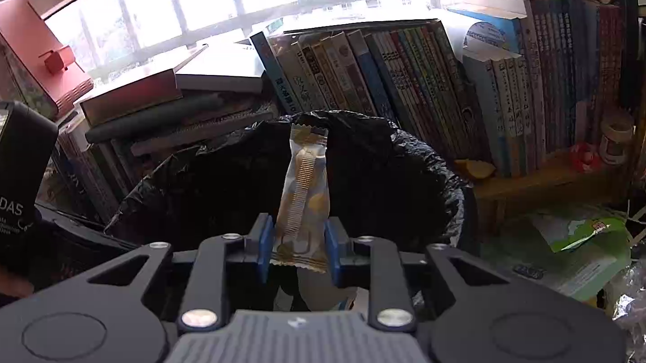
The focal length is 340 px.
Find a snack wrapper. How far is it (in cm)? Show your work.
Location: (305, 197)
Opposite edges: (282, 194), (329, 200)
Apparent size = √((329 - 282)² + (200 - 194)²) = 47 px
Physical size ≈ 1.9 cm
Distance from the camera = focal length · physical size / apparent size = 340 · 1.9 / 47 = 13.7 cm
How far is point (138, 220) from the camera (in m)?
0.27
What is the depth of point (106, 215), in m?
0.43
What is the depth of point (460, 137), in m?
0.41
